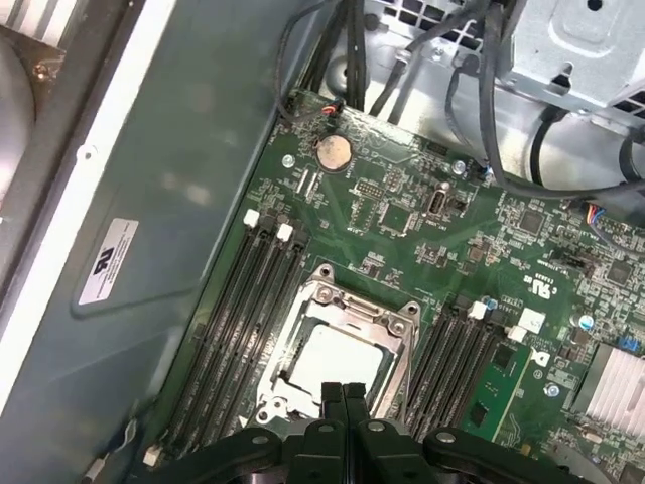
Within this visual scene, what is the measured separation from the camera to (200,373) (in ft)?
0.785

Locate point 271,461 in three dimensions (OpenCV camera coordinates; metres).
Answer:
(-0.013, 0.056, 0.104)

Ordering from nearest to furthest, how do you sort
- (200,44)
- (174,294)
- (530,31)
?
(200,44), (530,31), (174,294)

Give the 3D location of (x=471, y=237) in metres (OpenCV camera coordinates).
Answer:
(0.089, -0.005, 0.235)

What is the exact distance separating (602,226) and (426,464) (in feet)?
0.687

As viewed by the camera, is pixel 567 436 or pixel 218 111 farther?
pixel 567 436

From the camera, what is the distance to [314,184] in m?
0.239

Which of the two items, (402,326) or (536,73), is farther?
(402,326)

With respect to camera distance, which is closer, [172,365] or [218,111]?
[218,111]

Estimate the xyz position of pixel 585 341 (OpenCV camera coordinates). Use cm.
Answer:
(15.2, 5.4, 22.7)

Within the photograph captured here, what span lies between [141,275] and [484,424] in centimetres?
18.4

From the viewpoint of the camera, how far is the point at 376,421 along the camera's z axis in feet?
0.389

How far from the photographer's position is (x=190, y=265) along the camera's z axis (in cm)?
20.9

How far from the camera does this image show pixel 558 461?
200 mm

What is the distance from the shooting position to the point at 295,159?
240 mm

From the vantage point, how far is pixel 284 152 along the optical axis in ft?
0.788

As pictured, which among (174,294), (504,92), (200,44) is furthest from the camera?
(504,92)

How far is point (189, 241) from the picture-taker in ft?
0.635

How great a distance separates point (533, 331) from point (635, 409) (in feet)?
0.218

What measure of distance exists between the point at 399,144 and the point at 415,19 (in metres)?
0.075

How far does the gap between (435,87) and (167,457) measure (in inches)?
10.80

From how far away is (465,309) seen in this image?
22.3 cm

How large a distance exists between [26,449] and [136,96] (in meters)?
0.124
